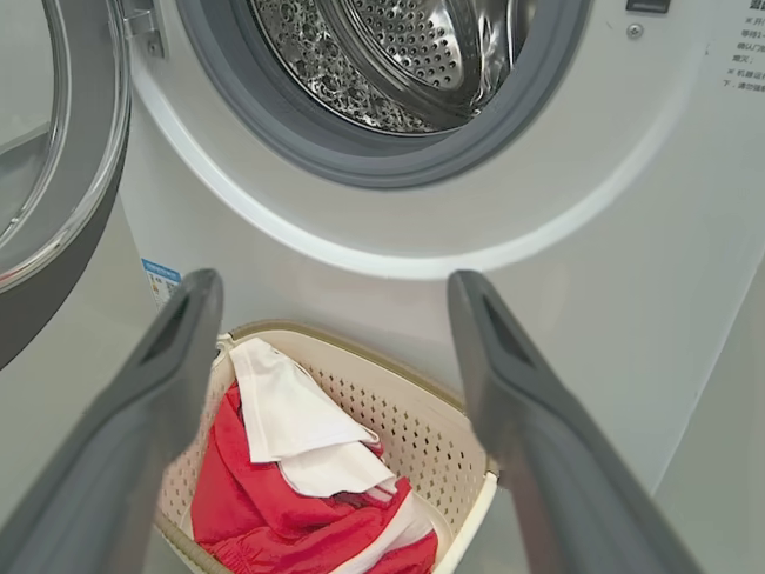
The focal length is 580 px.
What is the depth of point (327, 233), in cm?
50.9
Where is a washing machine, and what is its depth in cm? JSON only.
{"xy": [414, 45], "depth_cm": 74.3}
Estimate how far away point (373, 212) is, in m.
0.472
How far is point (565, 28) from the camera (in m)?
0.322
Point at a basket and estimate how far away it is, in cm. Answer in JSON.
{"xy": [388, 398], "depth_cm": 51.4}
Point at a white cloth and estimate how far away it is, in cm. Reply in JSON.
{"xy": [304, 436], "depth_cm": 50.0}
